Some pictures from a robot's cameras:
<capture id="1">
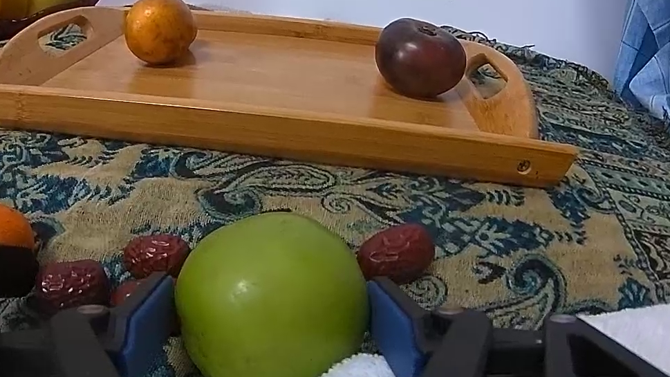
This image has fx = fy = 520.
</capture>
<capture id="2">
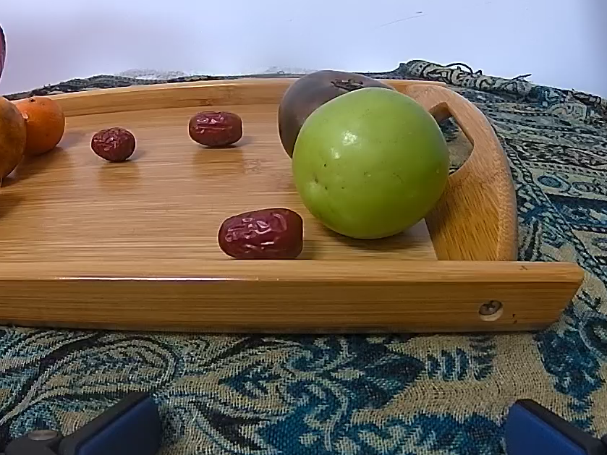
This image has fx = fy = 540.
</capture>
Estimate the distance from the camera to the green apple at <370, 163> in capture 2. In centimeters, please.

18.3

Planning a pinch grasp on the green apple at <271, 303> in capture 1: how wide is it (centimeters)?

4.8

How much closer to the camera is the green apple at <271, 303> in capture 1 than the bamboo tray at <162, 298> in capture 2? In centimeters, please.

5.5

